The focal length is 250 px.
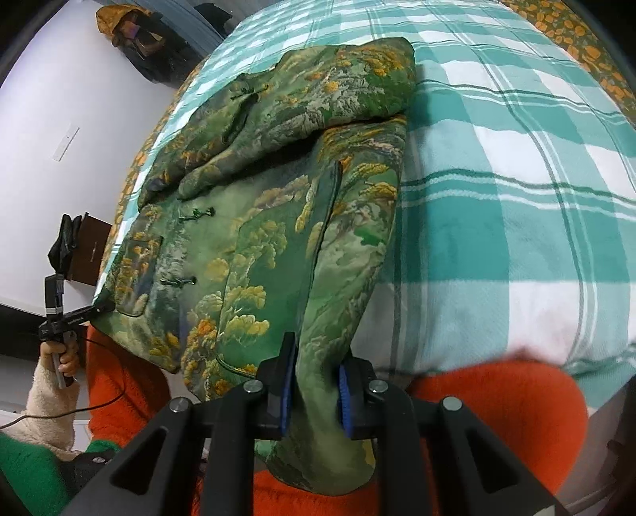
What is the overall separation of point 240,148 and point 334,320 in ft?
0.808

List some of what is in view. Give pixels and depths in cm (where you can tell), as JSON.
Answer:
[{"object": "jacket", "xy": [258, 246], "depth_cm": 20.3}, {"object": "cable", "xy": [60, 413]}, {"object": "brown cabinet", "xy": [92, 254]}, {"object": "white wall", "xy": [60, 119]}]

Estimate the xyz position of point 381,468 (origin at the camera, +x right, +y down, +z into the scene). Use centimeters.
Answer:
(1.7, 5.0, 4.7)

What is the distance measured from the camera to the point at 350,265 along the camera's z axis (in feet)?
0.387

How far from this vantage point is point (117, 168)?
1.508m

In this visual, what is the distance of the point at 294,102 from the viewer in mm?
232

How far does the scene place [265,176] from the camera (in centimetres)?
24.7

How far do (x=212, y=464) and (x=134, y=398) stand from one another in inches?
17.16

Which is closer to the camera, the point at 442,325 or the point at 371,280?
the point at 371,280

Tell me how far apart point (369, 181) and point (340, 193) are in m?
0.020

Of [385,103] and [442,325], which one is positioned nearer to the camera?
[442,325]

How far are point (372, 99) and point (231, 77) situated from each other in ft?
1.883

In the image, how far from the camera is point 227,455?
0.048 meters

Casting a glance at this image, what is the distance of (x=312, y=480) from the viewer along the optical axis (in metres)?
0.091

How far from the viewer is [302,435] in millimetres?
90

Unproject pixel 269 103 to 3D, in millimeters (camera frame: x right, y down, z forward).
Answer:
(-60, -231, 271)

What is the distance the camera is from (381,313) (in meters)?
0.176
